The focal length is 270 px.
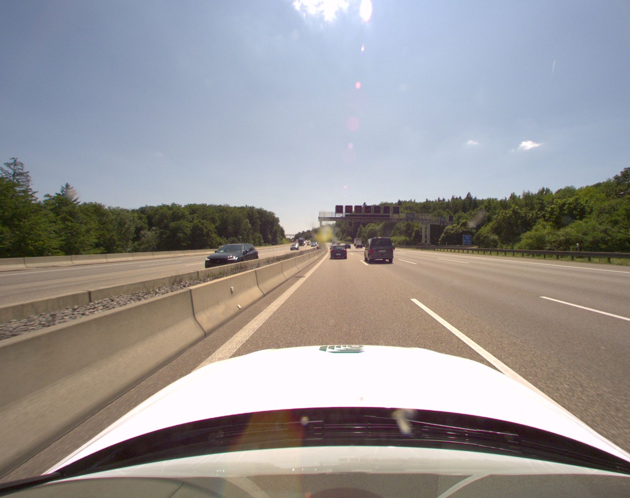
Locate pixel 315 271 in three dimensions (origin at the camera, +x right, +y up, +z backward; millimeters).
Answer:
(98, -1250, -15507)

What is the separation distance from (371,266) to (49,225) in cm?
6423

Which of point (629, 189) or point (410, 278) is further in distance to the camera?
point (629, 189)

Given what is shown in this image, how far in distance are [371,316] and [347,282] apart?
517 centimetres

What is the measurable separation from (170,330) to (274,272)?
624 cm

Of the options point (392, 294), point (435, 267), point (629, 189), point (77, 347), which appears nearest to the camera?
point (77, 347)

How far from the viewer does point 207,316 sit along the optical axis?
503cm

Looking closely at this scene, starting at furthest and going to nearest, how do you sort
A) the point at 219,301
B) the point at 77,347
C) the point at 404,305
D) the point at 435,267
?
the point at 435,267 → the point at 404,305 → the point at 219,301 → the point at 77,347

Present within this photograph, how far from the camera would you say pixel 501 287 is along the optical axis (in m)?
8.39

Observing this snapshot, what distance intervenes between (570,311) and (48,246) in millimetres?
68530

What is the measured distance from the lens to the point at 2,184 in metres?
50.5

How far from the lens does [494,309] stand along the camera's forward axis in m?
5.67

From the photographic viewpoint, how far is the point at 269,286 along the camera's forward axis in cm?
907

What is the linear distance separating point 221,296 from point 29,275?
61.2ft

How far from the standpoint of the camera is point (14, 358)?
229 centimetres

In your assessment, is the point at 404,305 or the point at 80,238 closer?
the point at 404,305

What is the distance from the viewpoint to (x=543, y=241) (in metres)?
27.8

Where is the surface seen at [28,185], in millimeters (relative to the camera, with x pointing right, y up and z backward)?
(-56296, 12458, -58752)

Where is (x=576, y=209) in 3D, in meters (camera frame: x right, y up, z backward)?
(28.86, 4.28, -27.35)

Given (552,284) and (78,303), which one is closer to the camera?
(78,303)

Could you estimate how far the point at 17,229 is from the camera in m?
48.2

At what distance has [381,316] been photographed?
18.2 ft

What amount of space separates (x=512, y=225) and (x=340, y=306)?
4017cm
